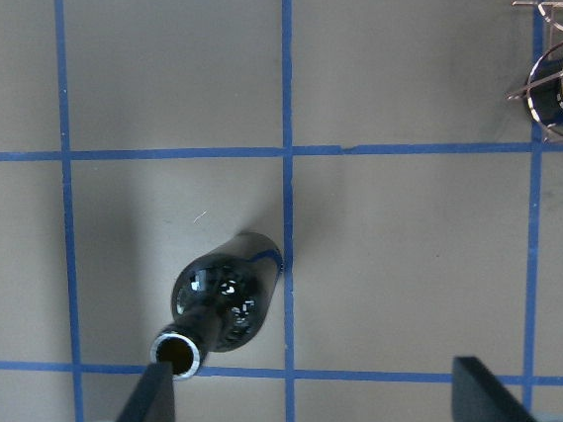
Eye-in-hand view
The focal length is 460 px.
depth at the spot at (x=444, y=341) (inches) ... 18.7
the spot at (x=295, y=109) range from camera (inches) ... 18.3
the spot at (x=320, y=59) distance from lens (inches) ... 18.0
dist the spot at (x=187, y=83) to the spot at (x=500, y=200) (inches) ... 13.3
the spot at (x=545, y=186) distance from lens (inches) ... 17.7
